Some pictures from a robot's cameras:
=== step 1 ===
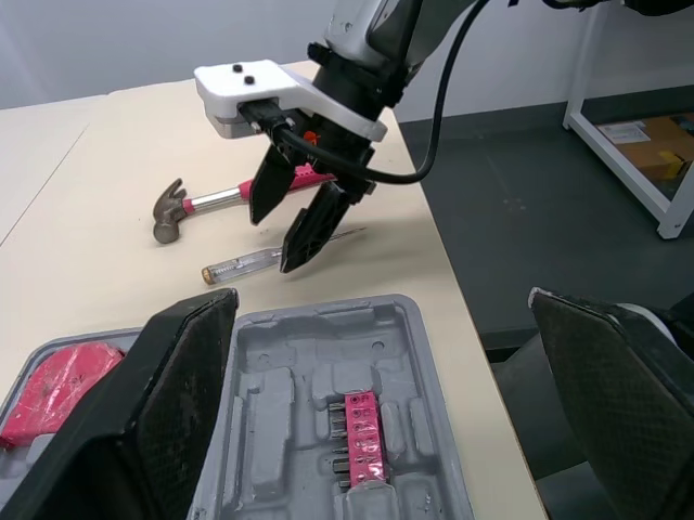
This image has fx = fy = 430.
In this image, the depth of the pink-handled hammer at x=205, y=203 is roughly 38.1 cm.
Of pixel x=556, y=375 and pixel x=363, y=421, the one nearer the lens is pixel x=556, y=375.
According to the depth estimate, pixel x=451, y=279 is 29.2 cm from the camera.
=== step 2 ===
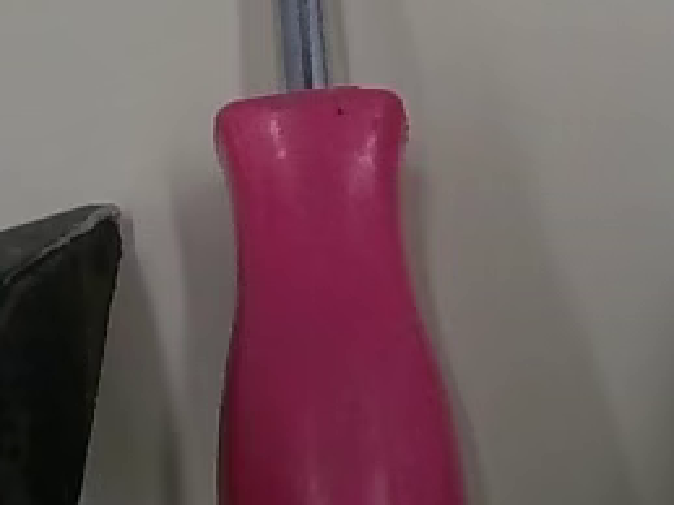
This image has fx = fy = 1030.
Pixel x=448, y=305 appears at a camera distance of 10.8 cm.
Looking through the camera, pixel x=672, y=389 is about 10.3 cm away.
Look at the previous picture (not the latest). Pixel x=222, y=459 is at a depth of 21.0 cm.
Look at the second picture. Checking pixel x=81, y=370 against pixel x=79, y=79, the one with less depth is pixel x=81, y=370.
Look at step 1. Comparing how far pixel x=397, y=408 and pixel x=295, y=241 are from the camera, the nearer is pixel x=397, y=408.
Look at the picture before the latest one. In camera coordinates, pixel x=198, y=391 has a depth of 7.6 cm.
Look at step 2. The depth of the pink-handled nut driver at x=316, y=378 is 8.8 cm.
